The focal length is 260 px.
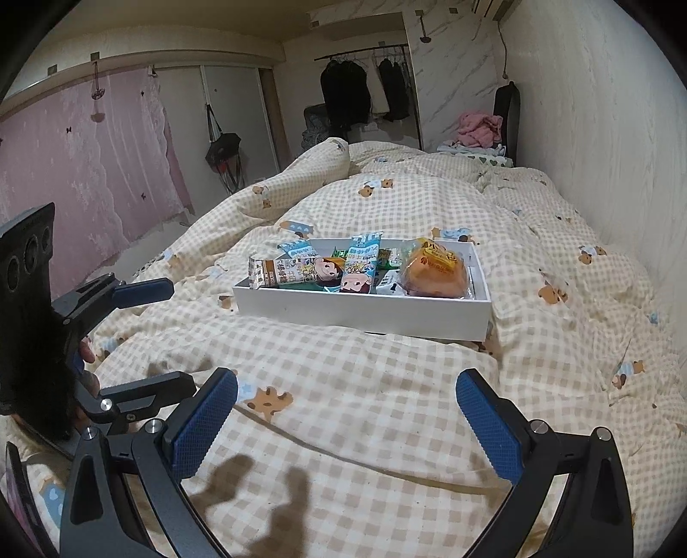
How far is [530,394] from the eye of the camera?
0.593ft

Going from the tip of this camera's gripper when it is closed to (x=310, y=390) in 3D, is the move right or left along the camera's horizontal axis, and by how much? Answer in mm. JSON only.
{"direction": "left", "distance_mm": 26}

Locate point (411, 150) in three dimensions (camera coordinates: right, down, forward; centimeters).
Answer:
(31.4, -69.0, 111.7)

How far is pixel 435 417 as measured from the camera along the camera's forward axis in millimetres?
147

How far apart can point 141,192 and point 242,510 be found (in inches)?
70.77

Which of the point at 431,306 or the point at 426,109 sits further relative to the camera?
the point at 426,109

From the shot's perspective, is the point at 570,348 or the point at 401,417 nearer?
the point at 401,417

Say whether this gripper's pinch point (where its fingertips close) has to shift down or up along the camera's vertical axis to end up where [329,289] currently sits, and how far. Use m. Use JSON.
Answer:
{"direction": "up", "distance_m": 0.042}

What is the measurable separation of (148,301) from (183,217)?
178.3cm

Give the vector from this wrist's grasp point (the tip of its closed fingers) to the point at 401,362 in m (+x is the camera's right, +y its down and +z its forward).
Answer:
(0.039, 0.014, 0.058)

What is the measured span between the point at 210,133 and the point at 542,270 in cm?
225.8

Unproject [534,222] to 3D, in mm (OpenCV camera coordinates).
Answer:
(413, -158, 460)

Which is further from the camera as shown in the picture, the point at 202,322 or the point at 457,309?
the point at 202,322

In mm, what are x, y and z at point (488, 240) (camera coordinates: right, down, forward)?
(214, -81, 354)

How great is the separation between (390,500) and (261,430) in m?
0.093

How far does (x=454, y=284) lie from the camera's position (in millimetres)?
257

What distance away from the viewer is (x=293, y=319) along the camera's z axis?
267 mm

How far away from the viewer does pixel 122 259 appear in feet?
3.760

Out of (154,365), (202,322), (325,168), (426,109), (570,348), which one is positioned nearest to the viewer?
(570,348)

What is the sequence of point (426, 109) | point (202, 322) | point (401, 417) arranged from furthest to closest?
point (426, 109) > point (202, 322) > point (401, 417)

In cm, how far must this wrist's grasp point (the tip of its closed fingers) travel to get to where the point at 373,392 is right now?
5.6

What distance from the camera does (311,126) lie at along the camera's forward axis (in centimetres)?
229.1

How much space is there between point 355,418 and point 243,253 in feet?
1.497

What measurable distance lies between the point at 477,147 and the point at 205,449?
1679 mm

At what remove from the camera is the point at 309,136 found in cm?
216.9

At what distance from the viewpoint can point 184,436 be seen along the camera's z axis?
0.062 meters

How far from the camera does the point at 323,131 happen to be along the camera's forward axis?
2.181 m
